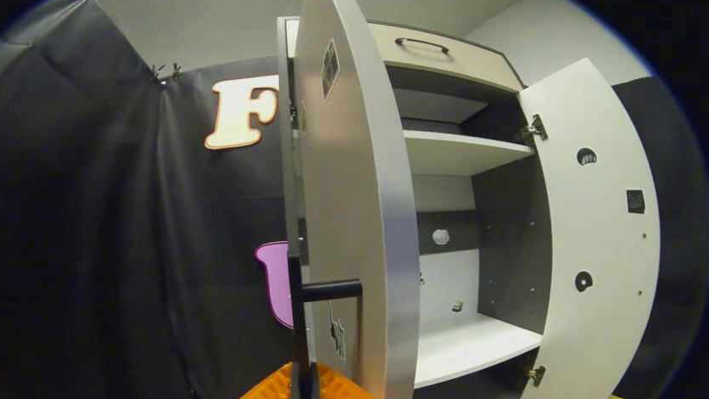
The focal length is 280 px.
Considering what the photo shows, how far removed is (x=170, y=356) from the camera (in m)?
0.509

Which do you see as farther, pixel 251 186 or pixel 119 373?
pixel 251 186

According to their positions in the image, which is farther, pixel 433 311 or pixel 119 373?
pixel 433 311

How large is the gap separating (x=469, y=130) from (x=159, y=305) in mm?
1020

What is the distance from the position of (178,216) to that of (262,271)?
0.304 m

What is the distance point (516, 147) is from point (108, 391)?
100.2 cm

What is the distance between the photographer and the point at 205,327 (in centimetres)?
61.1

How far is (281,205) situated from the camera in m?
0.723

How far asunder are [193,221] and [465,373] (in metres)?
0.772

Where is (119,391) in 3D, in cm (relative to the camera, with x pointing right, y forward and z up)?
(-48.6, 25.9, -44.3)

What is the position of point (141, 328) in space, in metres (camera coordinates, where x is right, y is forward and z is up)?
(-0.516, 0.437, -0.340)

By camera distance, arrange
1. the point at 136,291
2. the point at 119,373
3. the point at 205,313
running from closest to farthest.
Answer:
the point at 119,373 < the point at 136,291 < the point at 205,313

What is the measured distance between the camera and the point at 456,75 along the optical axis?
1.461 feet

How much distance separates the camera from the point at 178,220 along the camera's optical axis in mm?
647

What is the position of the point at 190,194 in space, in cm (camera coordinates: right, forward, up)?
(-45.7, 66.7, 3.1)

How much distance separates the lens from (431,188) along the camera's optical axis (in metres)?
0.678

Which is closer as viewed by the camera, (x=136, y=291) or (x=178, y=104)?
(x=136, y=291)

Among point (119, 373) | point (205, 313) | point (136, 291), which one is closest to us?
point (119, 373)

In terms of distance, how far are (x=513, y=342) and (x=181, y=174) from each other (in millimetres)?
973

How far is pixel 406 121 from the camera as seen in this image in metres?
0.690

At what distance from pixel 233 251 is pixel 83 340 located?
1.573 ft

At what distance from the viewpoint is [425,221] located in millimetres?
662

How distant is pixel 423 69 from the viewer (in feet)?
1.394
